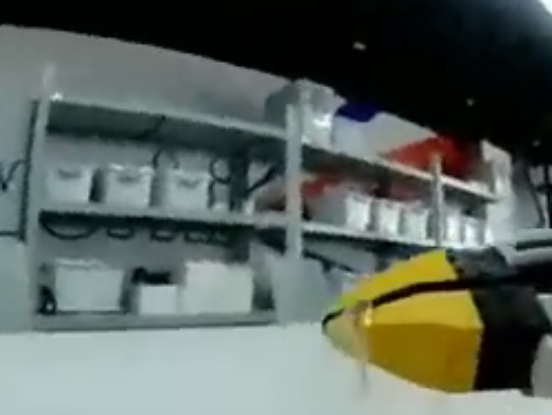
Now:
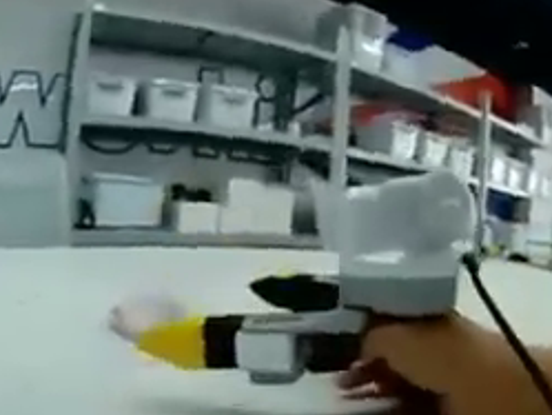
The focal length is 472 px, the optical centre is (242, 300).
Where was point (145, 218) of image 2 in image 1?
[105, 303]
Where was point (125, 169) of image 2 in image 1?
[84, 255]
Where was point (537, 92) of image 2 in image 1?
[487, 147]
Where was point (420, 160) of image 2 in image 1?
[374, 228]
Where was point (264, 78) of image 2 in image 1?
[217, 160]
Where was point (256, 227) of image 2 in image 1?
[215, 307]
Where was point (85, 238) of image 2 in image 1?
[48, 323]
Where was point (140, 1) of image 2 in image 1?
[95, 86]
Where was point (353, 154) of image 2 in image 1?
[307, 228]
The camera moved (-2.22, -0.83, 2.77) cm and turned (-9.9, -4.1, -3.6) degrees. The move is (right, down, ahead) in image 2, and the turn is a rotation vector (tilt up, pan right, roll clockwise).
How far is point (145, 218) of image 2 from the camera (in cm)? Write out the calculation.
Match in image 1: (105, 303)
Lens distortion: small
Without the rotation = (105, 303) rotated by (9.9, 4.1, 3.6) degrees = (142, 214)
Parallax in y = 214 - 218 = -4 px, too small to triangulate
Depth by eye ~ 255.3 cm
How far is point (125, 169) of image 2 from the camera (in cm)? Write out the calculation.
Match in image 1: (84, 255)
Lens distortion: too large to triangulate
Depth by eye ~ 278.1 cm
